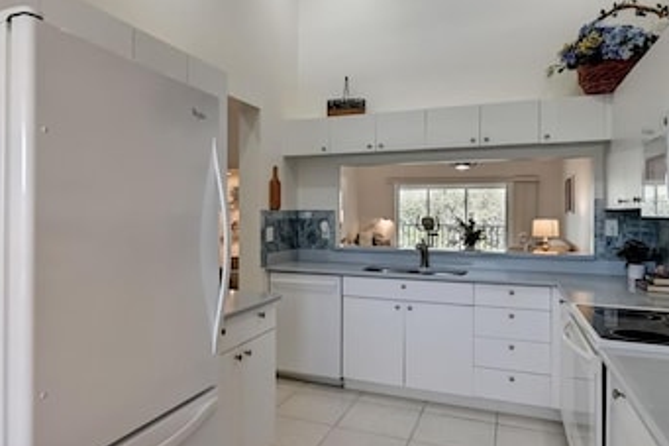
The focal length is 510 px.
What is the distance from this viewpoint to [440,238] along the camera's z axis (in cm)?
416

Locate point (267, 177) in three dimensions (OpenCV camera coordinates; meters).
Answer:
(-0.57, -0.37, 4.03)

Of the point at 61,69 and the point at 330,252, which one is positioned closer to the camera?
the point at 61,69

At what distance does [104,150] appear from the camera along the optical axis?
126 centimetres

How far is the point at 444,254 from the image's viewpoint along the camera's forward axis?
415cm

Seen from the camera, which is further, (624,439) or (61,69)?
(624,439)

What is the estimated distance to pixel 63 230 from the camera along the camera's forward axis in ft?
3.72

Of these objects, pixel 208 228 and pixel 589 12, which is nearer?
pixel 208 228

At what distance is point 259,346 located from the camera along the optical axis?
96.8 inches

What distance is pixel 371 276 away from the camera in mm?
3729

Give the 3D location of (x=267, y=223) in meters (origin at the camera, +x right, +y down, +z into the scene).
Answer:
(-0.57, 0.00, 4.05)

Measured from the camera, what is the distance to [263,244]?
3976mm

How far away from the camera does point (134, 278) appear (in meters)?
1.38

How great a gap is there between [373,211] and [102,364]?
126 inches

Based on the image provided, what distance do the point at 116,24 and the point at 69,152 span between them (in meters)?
1.17

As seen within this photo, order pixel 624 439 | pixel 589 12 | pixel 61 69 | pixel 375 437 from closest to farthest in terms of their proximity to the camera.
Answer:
pixel 61 69, pixel 624 439, pixel 375 437, pixel 589 12

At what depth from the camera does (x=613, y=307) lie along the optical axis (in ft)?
8.03

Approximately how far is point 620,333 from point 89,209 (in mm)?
1852

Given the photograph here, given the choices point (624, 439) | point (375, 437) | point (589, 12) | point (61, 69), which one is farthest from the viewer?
point (589, 12)

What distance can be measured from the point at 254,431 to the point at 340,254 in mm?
2130

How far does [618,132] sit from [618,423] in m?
2.13

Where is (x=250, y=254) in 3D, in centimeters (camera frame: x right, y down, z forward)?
(-68, 24, 389)

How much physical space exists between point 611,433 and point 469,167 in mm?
2536
